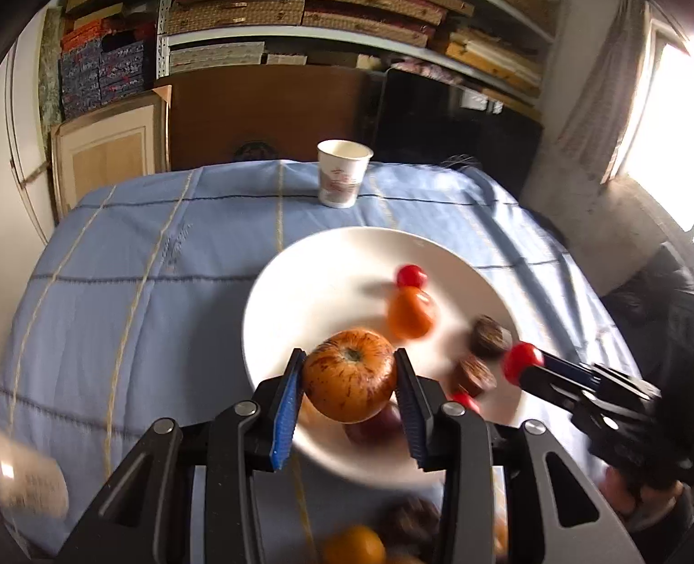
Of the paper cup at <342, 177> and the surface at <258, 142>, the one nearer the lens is the paper cup at <342, 177>.
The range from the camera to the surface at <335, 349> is 108 millimetres.
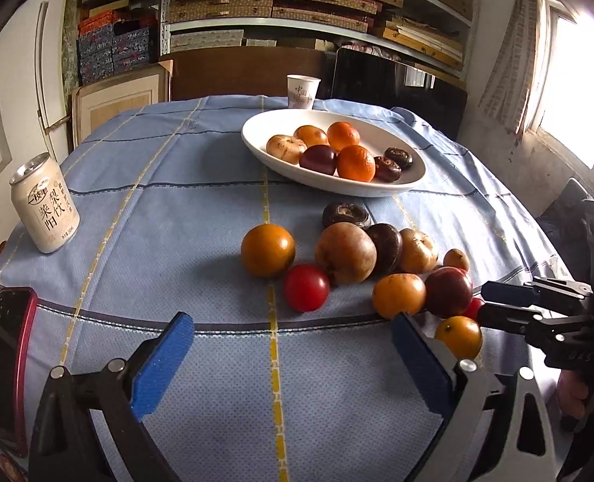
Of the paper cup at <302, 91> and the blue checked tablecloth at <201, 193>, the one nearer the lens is the blue checked tablecloth.
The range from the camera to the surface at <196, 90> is 1018 millimetres.
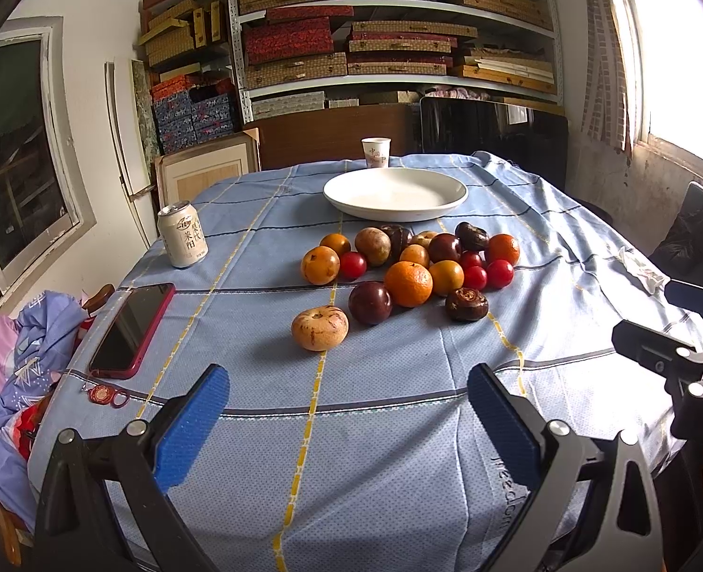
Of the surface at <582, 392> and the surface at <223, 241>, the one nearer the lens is the surface at <582, 392>.
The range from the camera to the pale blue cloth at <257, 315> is 288 millimetres.
